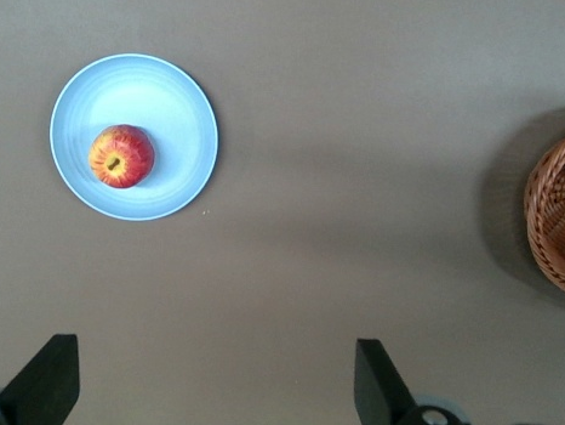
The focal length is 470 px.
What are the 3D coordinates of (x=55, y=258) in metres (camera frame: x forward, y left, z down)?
(0.597, 0.298, 0.060)

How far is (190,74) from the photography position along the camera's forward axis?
55.5 centimetres

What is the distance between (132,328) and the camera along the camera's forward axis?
2.078 ft

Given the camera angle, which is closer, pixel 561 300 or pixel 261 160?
pixel 261 160

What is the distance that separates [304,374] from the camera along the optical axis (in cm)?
67.7

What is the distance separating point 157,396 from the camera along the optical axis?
0.663 meters

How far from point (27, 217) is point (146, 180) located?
16.4cm

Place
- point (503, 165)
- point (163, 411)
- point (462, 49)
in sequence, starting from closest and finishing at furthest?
point (462, 49) < point (503, 165) < point (163, 411)

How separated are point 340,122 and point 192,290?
293 millimetres

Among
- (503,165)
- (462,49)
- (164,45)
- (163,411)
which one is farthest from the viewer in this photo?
(163,411)

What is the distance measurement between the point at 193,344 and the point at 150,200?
212mm

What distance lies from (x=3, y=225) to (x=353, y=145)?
460 millimetres

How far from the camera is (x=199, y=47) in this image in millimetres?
548

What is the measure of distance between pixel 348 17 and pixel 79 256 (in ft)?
1.489

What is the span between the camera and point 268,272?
0.632m

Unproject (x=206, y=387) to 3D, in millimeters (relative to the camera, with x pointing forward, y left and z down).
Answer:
(667, 107, 246)

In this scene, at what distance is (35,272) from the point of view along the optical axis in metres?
0.599

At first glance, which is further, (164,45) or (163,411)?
(163,411)

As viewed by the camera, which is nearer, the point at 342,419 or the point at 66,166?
the point at 66,166

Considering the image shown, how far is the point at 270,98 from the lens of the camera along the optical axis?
573mm

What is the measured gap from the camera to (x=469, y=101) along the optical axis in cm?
60.0

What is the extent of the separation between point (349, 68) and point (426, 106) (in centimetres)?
10.9

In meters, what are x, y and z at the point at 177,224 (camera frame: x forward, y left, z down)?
(0.602, 0.136, 0.015)
